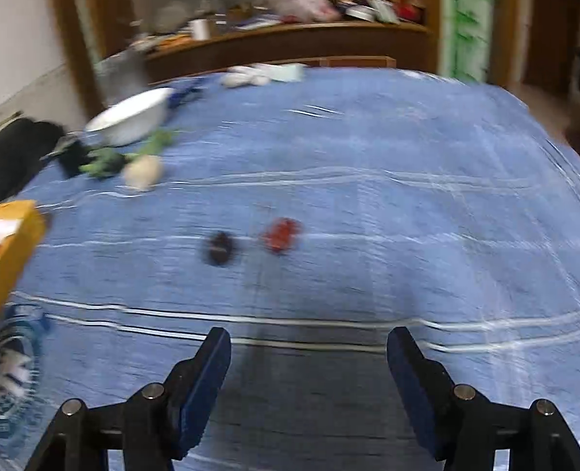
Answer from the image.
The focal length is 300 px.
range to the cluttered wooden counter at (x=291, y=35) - 67.3 cm
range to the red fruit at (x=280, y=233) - 19.2 cm
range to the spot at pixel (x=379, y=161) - 25.9 cm
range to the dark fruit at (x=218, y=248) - 18.8 cm
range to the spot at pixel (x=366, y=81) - 40.6 cm
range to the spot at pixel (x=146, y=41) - 80.6 cm
